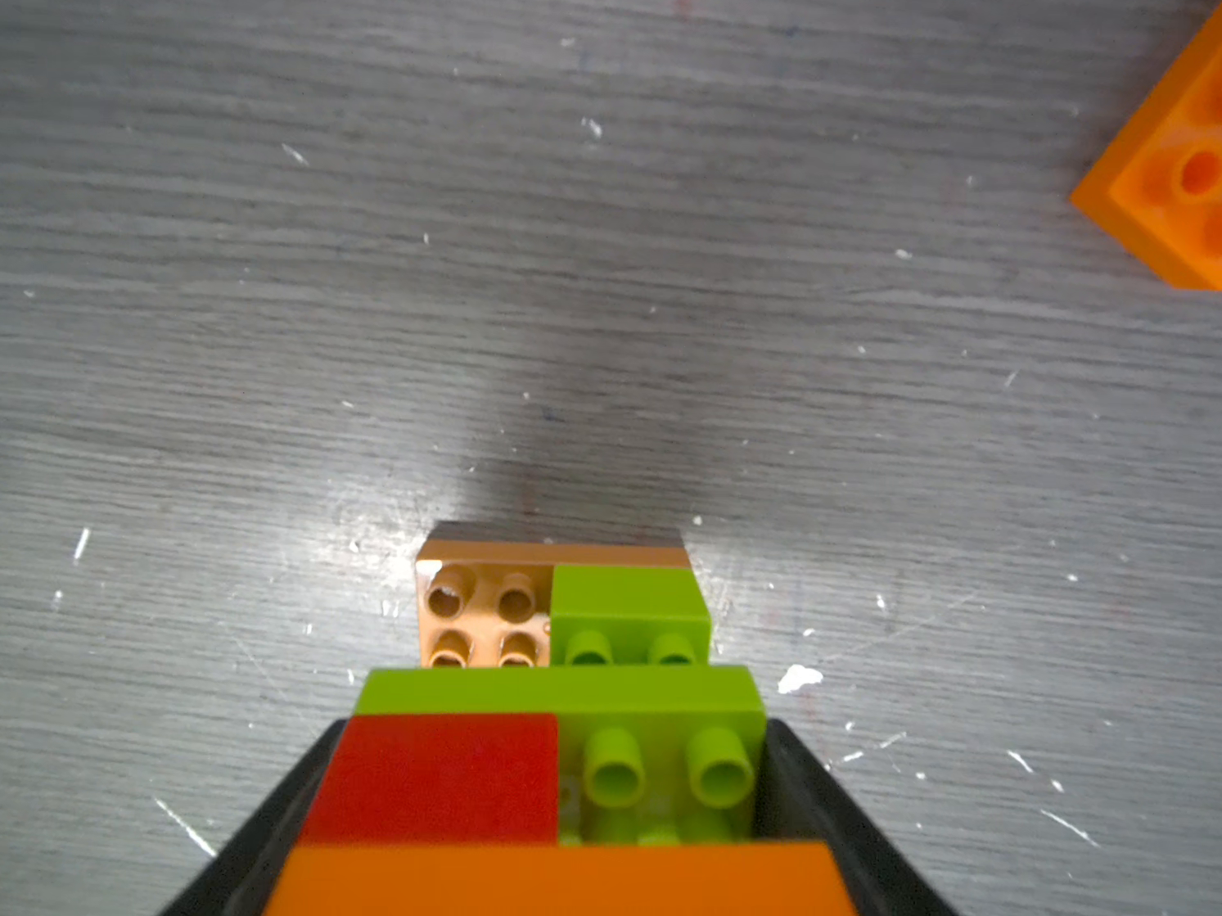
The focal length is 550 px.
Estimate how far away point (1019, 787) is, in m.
0.145
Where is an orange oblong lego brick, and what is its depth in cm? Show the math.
Position in the image: (338, 880)
Edges: (279, 880), (841, 880)
Span in pixels = 841 - 279 = 562 px
Actual span: about 6.2 cm
Depth = focal length * actual span / span in pixels = 550 * 6.2 / 562 = 6.1 cm
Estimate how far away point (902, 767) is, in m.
0.145
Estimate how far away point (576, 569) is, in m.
0.120
